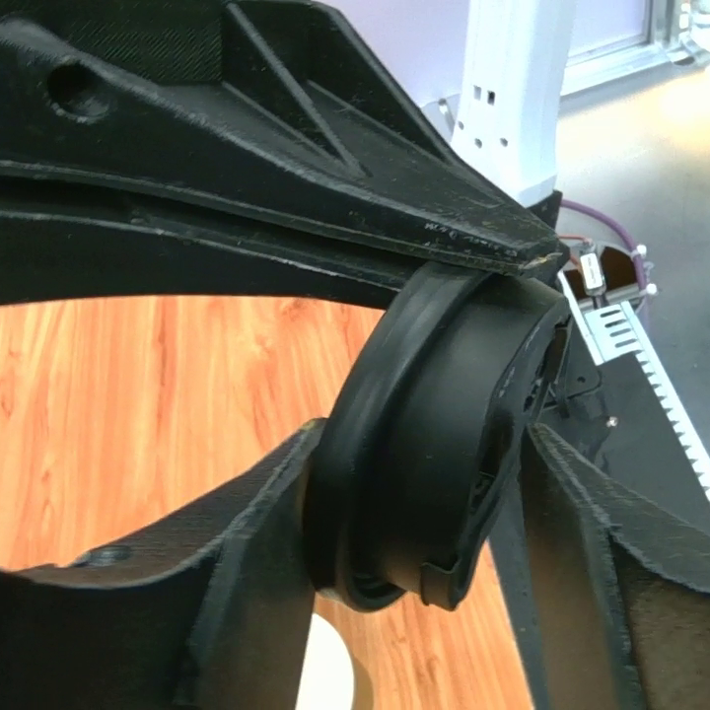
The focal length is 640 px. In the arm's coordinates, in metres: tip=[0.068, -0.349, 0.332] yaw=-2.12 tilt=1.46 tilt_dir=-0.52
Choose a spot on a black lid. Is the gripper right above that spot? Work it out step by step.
Black lid: at (428, 445)
Where the gripper would land: (426, 442)
Error right in the picture: about 0.009 m
Error up in the picture: about -0.019 m
Picture right, in the arm's axes = (cos(yaw), sin(yaw)) = (cos(-2.12), sin(-2.12)) = (-0.522, -0.853)
Picture up, in the arm's axes = (-sin(yaw), cos(yaw)) = (0.853, -0.522)
Move = error right * picture right + error up * picture up = 0.009 * (-0.522, -0.853) + (-0.019) * (0.853, -0.522) = (-0.021, 0.002) m
Goal = tip + move = (0.068, -0.349) + (-0.021, 0.002) = (0.047, -0.347) m
Distance to move = sqrt((-0.021)^2 + 0.002^2) = 0.021 m
Lined up (within 0.02 m)? 0.021 >= 0.02, so no
